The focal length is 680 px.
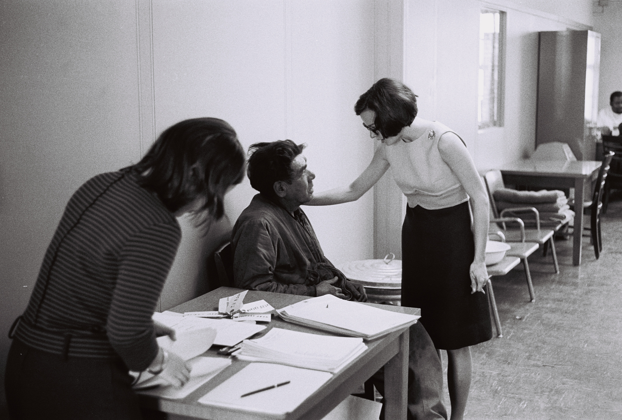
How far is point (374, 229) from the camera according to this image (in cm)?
473

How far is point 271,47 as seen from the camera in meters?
3.35

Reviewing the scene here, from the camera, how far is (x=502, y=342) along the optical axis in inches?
171

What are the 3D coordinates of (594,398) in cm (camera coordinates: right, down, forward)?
(142, 95, 341)

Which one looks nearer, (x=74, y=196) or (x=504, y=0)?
(x=74, y=196)

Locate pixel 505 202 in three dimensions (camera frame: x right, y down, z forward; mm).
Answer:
(1734, -66, 6062)

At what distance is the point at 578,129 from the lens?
8430 mm

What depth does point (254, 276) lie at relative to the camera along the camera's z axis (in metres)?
2.65

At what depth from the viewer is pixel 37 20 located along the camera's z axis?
204cm

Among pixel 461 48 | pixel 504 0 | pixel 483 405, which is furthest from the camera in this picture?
pixel 504 0

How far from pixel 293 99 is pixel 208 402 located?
7.42ft

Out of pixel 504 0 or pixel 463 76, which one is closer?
pixel 463 76

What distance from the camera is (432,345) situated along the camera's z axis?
8.88 ft

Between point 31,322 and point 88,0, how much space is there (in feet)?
3.89

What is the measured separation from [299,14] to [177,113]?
118cm

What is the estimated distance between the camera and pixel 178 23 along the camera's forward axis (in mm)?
2678

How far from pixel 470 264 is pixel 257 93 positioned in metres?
1.28

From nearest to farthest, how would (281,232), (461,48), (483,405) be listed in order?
(281,232) → (483,405) → (461,48)

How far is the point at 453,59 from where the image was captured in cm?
553

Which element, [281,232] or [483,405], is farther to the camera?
[483,405]

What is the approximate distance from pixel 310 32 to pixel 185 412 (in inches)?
101

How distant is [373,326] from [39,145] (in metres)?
1.17

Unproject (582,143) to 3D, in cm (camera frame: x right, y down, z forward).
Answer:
(339, -83, 847)
